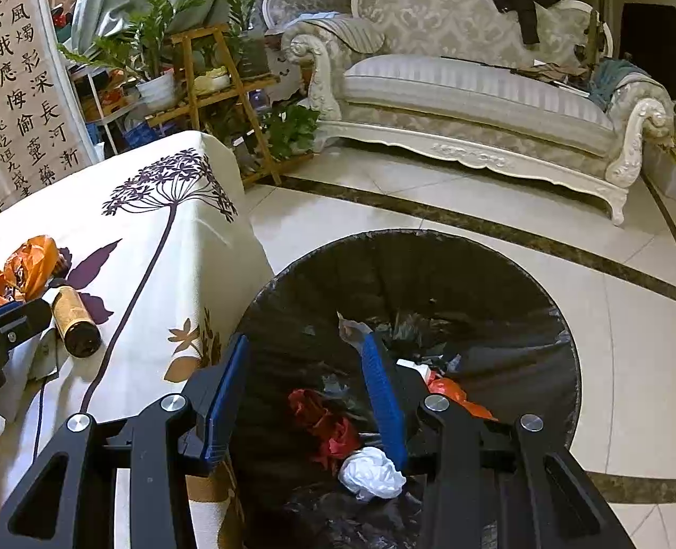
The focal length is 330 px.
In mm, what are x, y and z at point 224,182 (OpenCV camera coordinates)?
(-133, -109, 360)

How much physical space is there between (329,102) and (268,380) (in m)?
1.506

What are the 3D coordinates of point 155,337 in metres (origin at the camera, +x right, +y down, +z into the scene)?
(-0.096, 0.035, 0.152)

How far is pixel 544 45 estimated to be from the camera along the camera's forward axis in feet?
3.899

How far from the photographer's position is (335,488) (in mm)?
199

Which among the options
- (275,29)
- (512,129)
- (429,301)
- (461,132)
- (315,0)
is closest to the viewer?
(429,301)

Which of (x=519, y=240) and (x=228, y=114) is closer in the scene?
(x=519, y=240)

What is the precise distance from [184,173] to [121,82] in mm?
1486

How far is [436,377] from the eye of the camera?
0.284 m

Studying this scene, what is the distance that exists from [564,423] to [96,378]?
29.3cm

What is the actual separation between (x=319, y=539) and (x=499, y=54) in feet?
6.651

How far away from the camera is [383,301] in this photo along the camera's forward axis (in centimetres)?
35.7

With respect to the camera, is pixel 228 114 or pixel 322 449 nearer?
pixel 322 449

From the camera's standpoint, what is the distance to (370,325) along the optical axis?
367 millimetres

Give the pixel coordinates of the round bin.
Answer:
(411, 257)

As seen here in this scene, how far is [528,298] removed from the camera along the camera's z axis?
10.09 inches

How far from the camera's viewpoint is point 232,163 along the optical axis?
455 mm

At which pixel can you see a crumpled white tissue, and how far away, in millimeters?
[371,472], 203 millimeters

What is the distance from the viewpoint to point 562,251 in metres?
1.050
